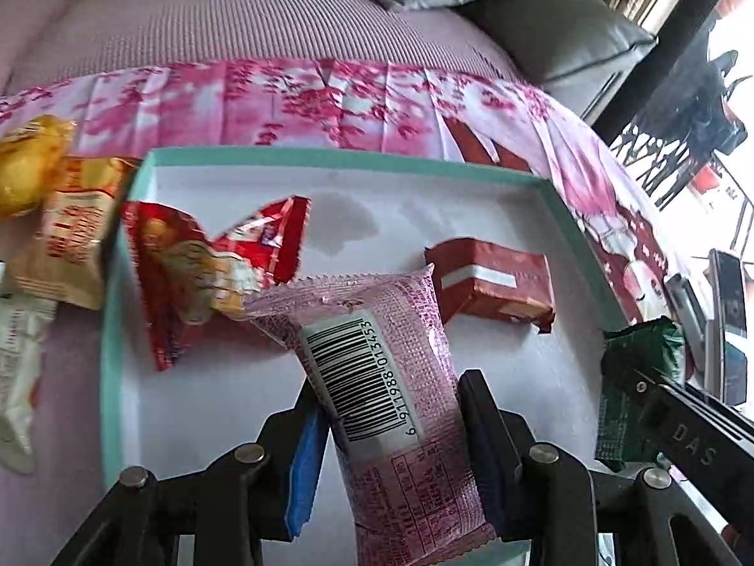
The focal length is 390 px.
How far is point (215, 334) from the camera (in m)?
0.172
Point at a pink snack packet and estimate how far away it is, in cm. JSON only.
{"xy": [369, 344], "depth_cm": 9.7}
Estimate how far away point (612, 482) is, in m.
0.069
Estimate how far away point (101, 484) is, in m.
0.117
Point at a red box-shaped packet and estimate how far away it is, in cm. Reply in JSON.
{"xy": [480, 277], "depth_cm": 20.7}
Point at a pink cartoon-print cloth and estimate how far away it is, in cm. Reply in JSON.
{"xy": [337, 105], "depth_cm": 30.9}
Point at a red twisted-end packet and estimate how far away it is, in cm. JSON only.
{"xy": [192, 275], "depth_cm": 13.3}
